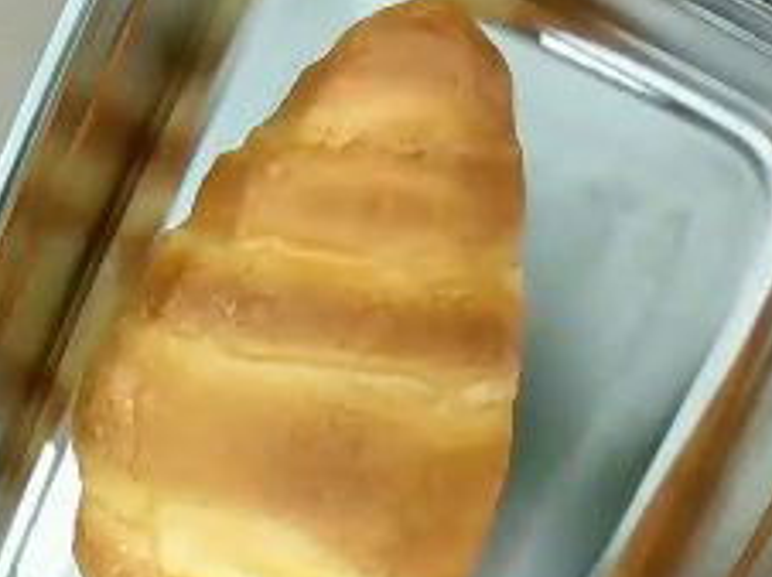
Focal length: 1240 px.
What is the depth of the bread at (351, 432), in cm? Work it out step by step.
True span ≈ 6.4 cm
Endpoints: (120, 313), (493, 506)
Span in pixels = √((493 - 120)² + (506 - 313)²) = 420 px
Distance from the camera = focal length · true span / span in pixels = 1240 · 6.4 / 420 = 18.9 cm
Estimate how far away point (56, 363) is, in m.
0.222
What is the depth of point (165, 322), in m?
0.184
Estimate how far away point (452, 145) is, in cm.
17.9
